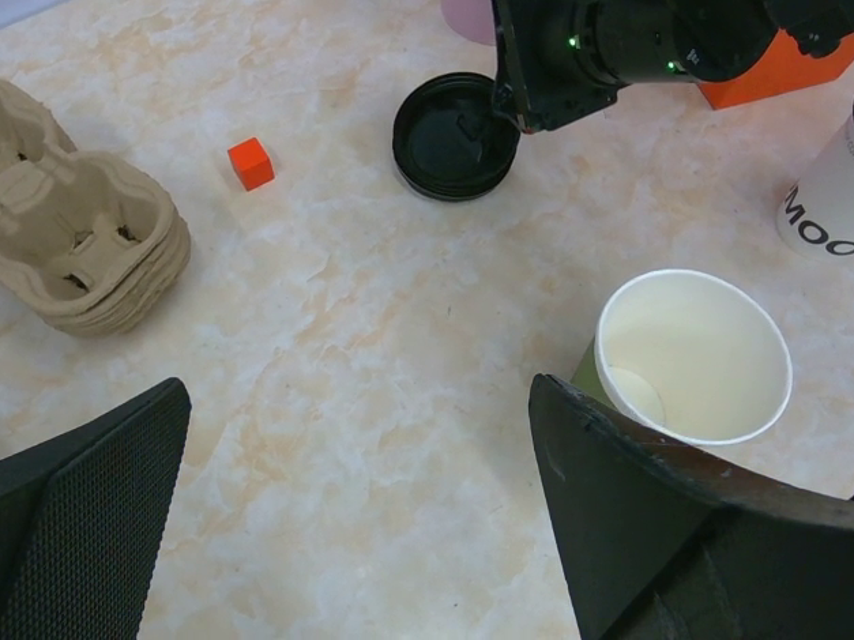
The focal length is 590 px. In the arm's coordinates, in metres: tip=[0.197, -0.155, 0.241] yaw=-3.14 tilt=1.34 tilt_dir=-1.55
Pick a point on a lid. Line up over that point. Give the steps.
Lid: pixel (455, 143)
Going straight down, the gripper lands at: (378, 517)
Error right in the picture ≈ 0.061 m
Error up in the picture ≈ 0.265 m
Picture right, in the arm's axes = (cos(yaw), sin(yaw)) = (cos(-3.14), sin(-3.14)) = (-1.000, -0.002)
Picture up, in the arm's axes = (-sin(yaw), cos(yaw)) = (0.002, -1.000)
Move = error right × picture right + error up × picture up = 0.061 × (-1.000, -0.002) + 0.265 × (0.002, -1.000) = (-0.060, -0.265) m
Target = tip + move = (0.197, -0.155) + (-0.060, -0.265) = (0.137, -0.420) m
Length of the move = √((-0.060)² + (-0.265)²) = 0.272 m
Lined up already (within 0.02 m)? 0.272 ≥ 0.02, so no
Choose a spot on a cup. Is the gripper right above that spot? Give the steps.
Cup: pixel (687, 366)
Going straight down, the gripper lands at: (378, 517)
Error right in the picture ≈ 0.181 m
Error up in the picture ≈ 0.077 m
Picture right, in the arm's axes = (cos(yaw), sin(yaw)) = (cos(-3.14), sin(-3.14)) = (-1.000, -0.002)
Picture up, in the arm's axes = (-sin(yaw), cos(yaw)) = (0.002, -1.000)
Move = error right × picture right + error up × picture up = 0.181 × (-1.000, -0.002) + 0.077 × (0.002, -1.000) = (-0.181, -0.077) m
Target = tip + move = (0.197, -0.155) + (-0.181, -0.077) = (0.016, -0.232) m
Length of the move = √((-0.181)² + (-0.077)²) = 0.197 m
Lined up (within 0.02 m)? 0.197 ≥ 0.02, so no
